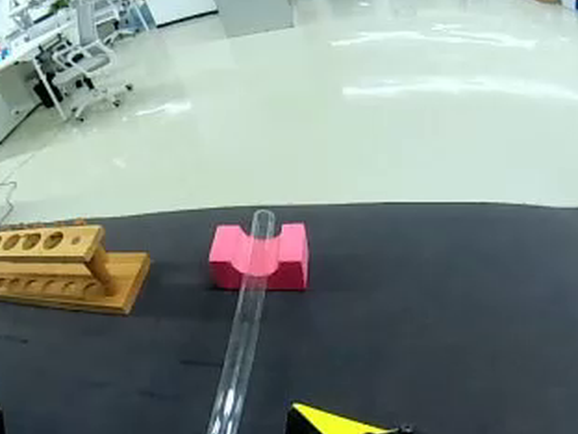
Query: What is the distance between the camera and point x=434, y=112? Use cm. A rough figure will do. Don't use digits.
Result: two hundred fourteen centimetres
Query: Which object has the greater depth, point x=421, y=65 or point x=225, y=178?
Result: point x=421, y=65
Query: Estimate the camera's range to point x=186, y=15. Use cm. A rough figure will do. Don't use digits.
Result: four hundred fifty-four centimetres
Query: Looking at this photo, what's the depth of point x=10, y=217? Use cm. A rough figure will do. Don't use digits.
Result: one hundred ninety-eight centimetres
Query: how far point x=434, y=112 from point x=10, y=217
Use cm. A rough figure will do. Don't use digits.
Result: two hundred sixty-four centimetres
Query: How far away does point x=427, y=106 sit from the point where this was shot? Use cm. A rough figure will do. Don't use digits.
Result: two hundred twenty centimetres
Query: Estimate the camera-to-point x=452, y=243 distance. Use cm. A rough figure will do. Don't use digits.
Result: thirty-five centimetres
